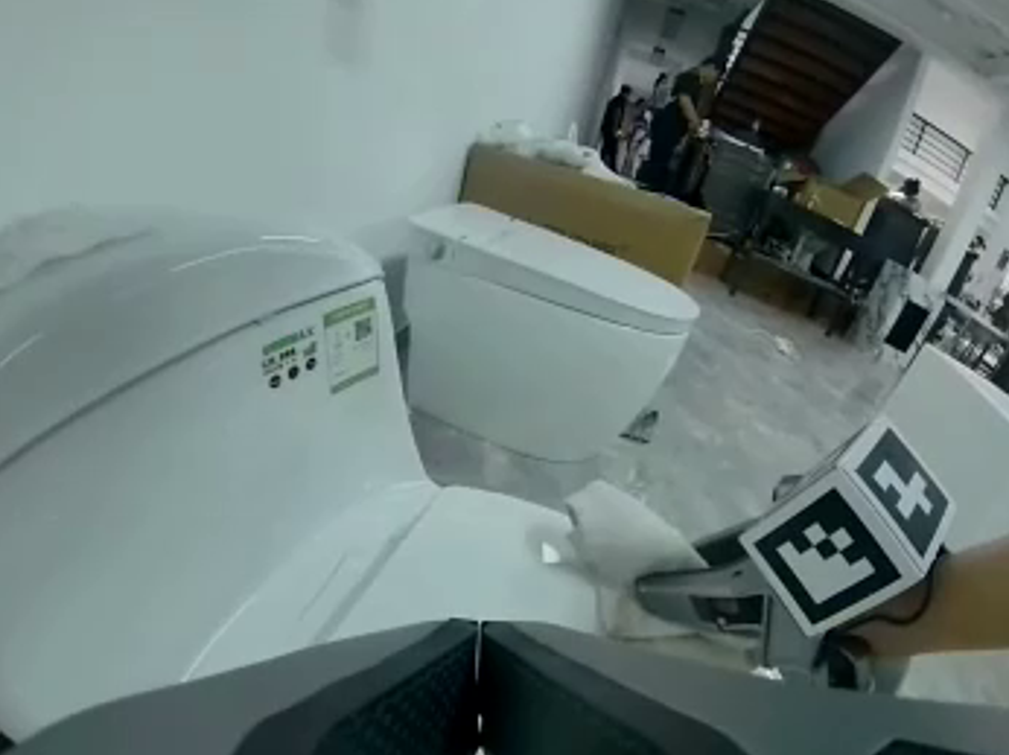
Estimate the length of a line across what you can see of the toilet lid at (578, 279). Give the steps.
Physical size ≈ 65.1 cm
Opposite edges: (415, 219), (692, 321)
Size in the image = √((692 - 415)² + (321 - 219)²) = 295 px
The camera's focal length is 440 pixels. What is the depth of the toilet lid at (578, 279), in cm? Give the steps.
Depth = focal length × physical size / size in the image = 440 × 65.1 / 295 = 97.1 cm
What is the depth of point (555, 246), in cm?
108.1
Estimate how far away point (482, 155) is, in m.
1.35
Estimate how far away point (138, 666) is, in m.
0.20
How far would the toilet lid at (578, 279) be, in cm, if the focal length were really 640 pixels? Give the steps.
Depth = focal length × physical size / size in the image = 640 × 65.1 / 295 = 141.2 cm
